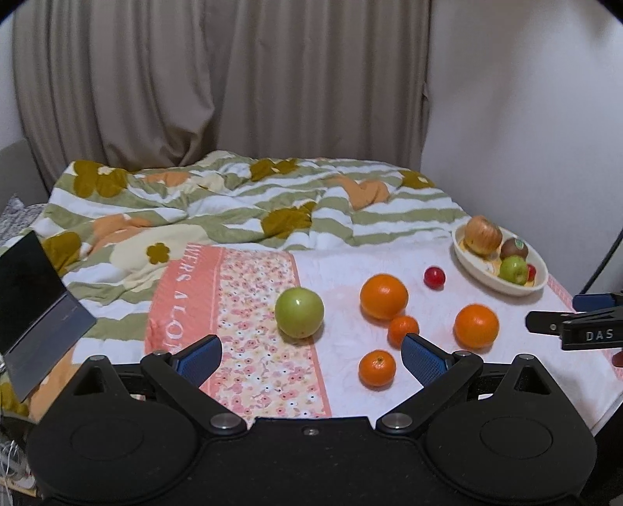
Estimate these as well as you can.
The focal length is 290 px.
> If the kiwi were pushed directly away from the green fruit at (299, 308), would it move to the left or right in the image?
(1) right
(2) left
(1)
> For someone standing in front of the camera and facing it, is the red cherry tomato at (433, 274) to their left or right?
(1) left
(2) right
(1)
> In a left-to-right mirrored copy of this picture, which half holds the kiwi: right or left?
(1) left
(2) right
(1)
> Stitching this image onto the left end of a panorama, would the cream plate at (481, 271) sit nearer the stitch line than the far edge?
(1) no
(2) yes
(2)
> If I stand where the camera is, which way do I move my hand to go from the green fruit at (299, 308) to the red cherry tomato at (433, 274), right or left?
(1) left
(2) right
(2)
